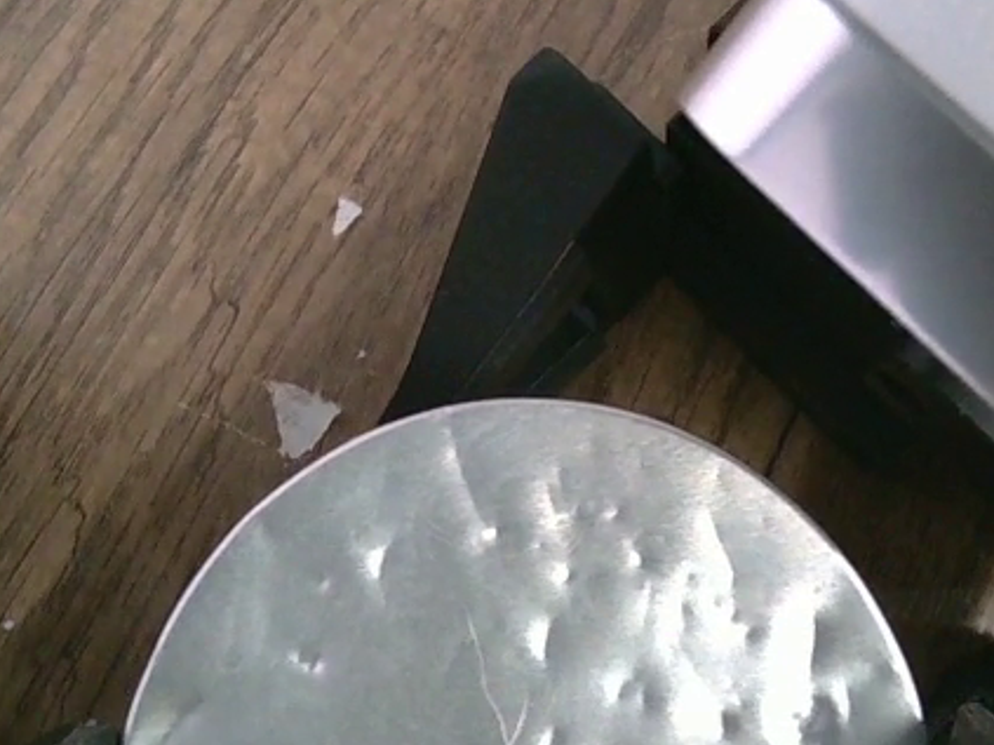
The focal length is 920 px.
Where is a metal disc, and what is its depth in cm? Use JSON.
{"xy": [520, 706], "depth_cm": 9.3}
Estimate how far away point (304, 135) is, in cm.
17.9
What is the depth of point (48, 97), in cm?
17.9
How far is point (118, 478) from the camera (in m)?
0.162
